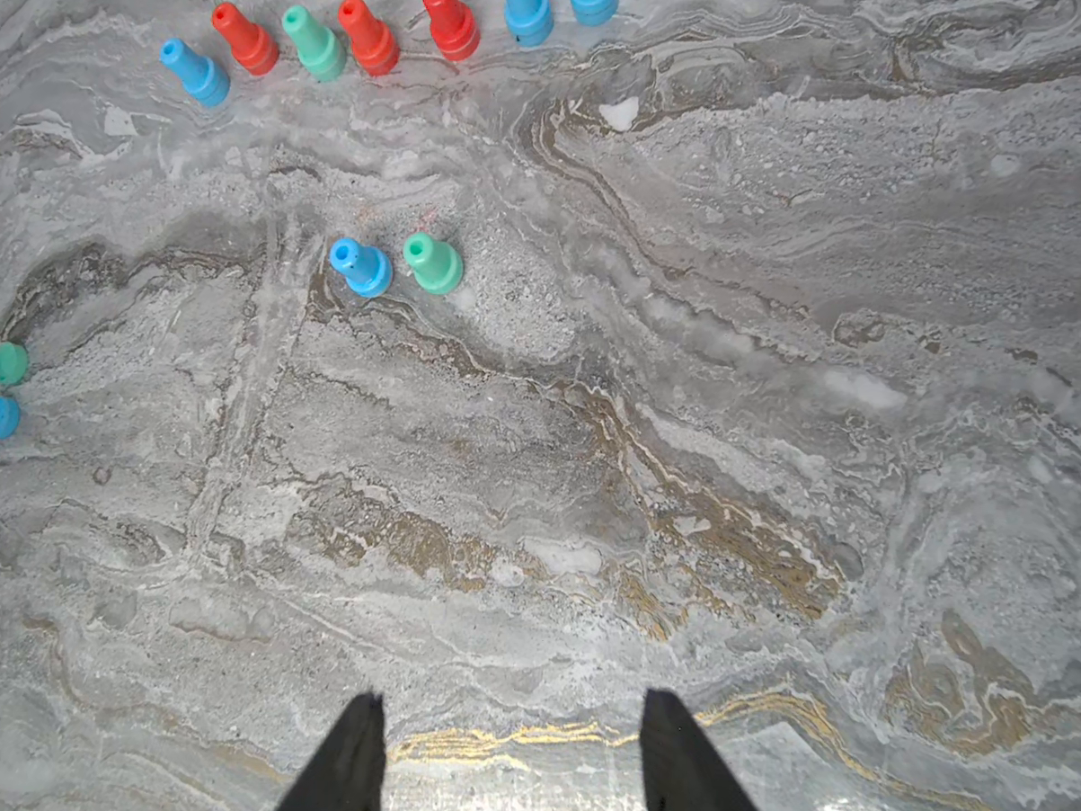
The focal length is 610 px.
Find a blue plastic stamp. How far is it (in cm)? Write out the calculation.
Location: (360, 260)
Endpoints: (342, 238), (383, 290)
Apparent span = sqrt((383 - 342)^2 + (290 - 238)^2) = 66 px
True span: about 3.4 cm
Distance from the camera = focal length * true span / apparent span = 610 * 3.4 / 66 = 31.4 cm
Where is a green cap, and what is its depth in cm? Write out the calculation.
Location: (432, 256)
Endpoints: (418, 233), (451, 291)
Apparent span = sqrt((451 - 418)^2 + (291 - 233)^2) = 67 px
True span: about 3.4 cm
Distance from the camera = focal length * true span / apparent span = 610 * 3.4 / 67 = 31.0 cm
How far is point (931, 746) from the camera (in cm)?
24.3
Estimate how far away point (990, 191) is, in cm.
27.3
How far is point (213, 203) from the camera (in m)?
0.394
